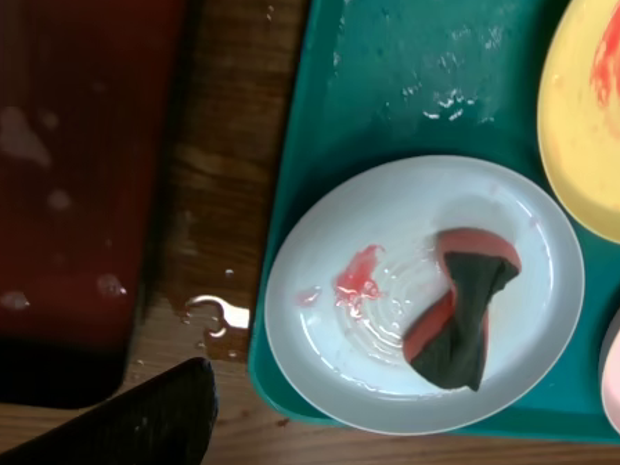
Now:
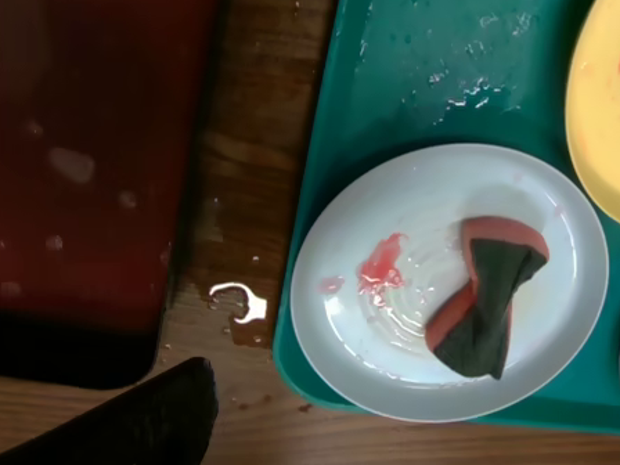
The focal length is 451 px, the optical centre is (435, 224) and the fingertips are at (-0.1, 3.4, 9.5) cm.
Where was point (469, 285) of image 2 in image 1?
[447, 296]
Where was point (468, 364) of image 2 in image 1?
[446, 376]
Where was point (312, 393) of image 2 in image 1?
[288, 408]
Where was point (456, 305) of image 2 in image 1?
[433, 316]
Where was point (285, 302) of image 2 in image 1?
[260, 315]
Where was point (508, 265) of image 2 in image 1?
[482, 276]
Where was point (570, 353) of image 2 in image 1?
[548, 363]
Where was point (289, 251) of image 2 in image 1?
[264, 263]
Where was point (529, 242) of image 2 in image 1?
[502, 254]
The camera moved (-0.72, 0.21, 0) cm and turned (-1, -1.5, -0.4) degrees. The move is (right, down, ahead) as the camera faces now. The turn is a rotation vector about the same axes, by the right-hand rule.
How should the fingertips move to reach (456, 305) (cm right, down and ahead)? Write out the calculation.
Same point in image 1: (433, 316)
Lens distortion: small
With the camera's turn undone = (433, 316) rotated by (1, 1.5, 0.4) degrees = (444, 308)
Shift in x = 444 − 456 = -12 px
Pixels from centre = 444 − 435 = 9 px
Depth = (focal length × move right − pixels from centre × move ahead) ÷ shift = (451 × (-0.72) − 9 × 0) ÷ (-12) = (-324.72 − 0) ÷ (-12) = -324.72 ÷ (-12) = 27.1 cm
Right of the camera = (x − centre x) × depth ÷ focal length = (456 − 435) × 27.1 ÷ 451 = 1.3 cm
Down from the camera = (y − centre y) × depth ÷ focal length = (305 − 224) × 27.1 ÷ 451 = 4.9 cm
From the fingertips = (right, down, depth) − fingertips = (1.3, 4.9, 27.1) − (-0.1, 3.4, 9.5) = (1.4, 1.5, 17.6) cm
Is that point where the fingertips would close? no
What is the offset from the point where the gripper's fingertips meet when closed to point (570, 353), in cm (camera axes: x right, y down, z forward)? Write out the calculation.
Same point in image 1: (548, 363)
Lens distortion: small, but the parallax is too slight for a reliable depth
Depth by eye ≈ 29.2 cm
Right of the camera = (x − centre x) × depth ÷ focal length = (570 − 435) × 29.2 ÷ 451 = 8.7 cm
Down from the camera = (y − centre y) × depth ÷ focal length = (353 − 224) × 29.2 ÷ 451 = 8.4 cm
From the fingertips = (right, down, depth) − fingertips = (8.7, 8.4, 29.2) − (-0.1, 3.4, 9.5) = (8.8, 5.0, 19.7) cm
Is that point where the fingertips would close? no
